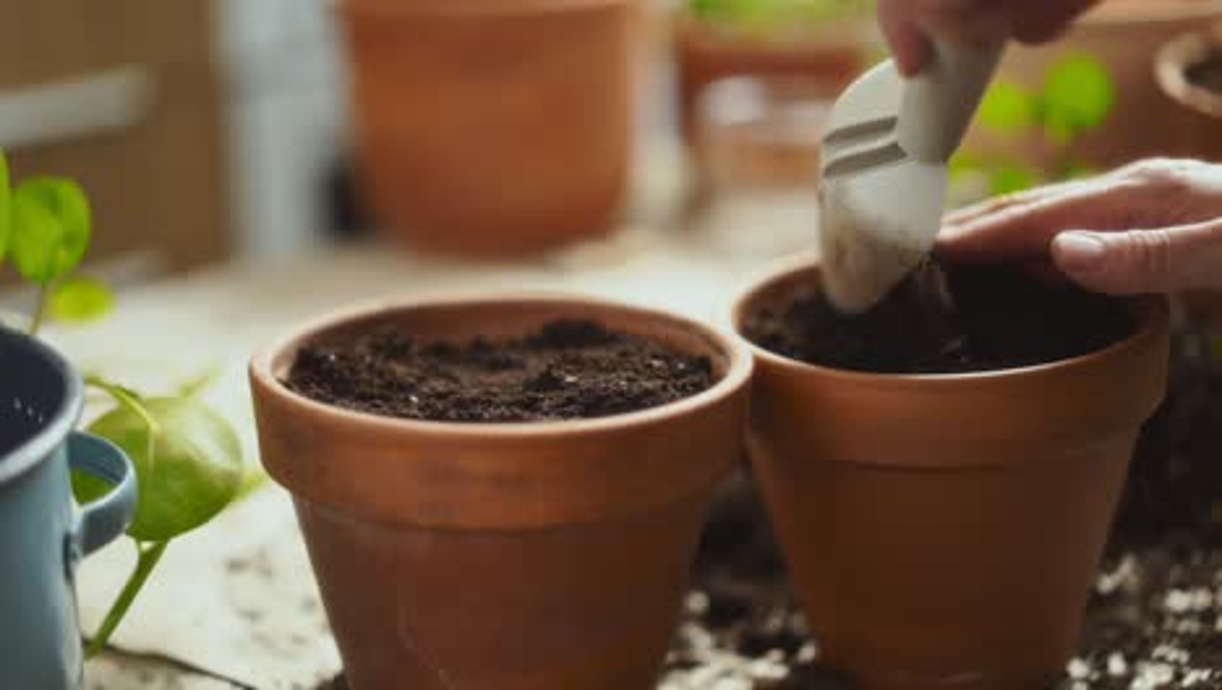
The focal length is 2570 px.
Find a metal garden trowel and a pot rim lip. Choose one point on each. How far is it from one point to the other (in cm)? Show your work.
Metal garden trowel: at (894, 171), depth: about 73.9 cm
Pot rim lip: at (500, 427), depth: about 67.8 cm
Gap across the image: about 13.2 cm
Depth gap = 73.9 - 67.8 = 6.1 cm
Total distance = sqrt(gap across the image^2 + depth gap^2) = sqrt(13.2^2 + 6.1^2) = 14.5 cm
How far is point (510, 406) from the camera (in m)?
0.72
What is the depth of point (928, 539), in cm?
74.2
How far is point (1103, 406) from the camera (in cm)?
73.2
